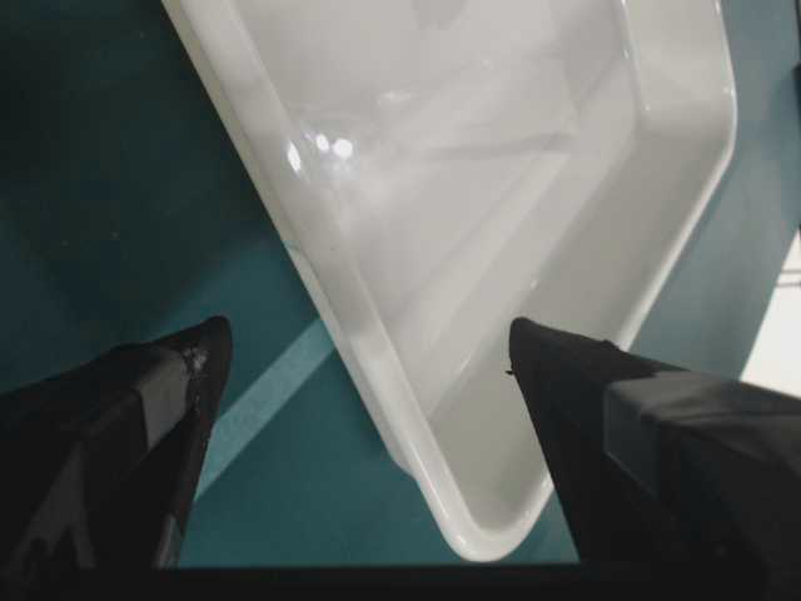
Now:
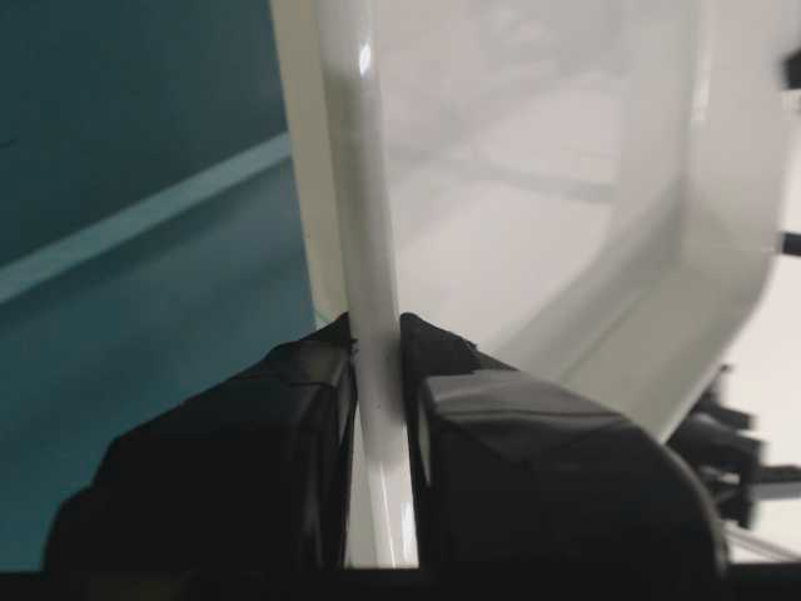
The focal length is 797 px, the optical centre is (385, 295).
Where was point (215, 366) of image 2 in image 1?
hidden
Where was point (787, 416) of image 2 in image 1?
out of view
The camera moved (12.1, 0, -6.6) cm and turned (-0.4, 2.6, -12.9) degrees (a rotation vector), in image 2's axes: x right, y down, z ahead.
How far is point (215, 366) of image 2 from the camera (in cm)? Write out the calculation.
Same point in image 1: hidden, so can't triangulate
Estimated depth ≈ 38.1 cm
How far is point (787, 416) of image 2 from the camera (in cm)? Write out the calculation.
Same point in image 1: out of view, so can't triangulate
Estimated depth ≈ 139.4 cm
